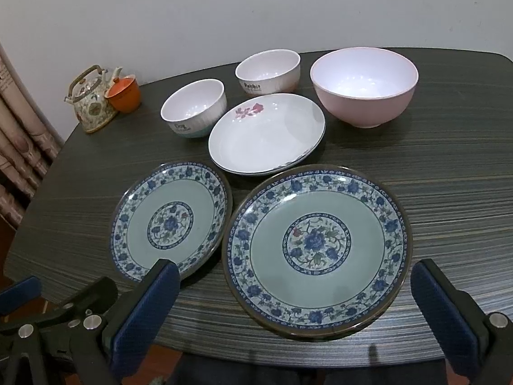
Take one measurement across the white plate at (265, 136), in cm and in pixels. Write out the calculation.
Physical size ≈ 17.1 cm
Opposite edges: (210, 155), (323, 114)
Apparent size = √((323 − 210)² + (155 − 114)²) = 120 px
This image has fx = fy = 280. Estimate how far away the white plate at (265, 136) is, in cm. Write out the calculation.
Depth = focal length × physical size / apparent size = 280 × 17.1 / 120 = 39.9 cm
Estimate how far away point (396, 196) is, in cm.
31.8
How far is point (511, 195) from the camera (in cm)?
28.3
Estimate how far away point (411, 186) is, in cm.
32.2
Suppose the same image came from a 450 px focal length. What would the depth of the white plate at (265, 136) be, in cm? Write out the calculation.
Depth = focal length × physical size / apparent size = 450 × 17.1 / 120 = 64.1 cm
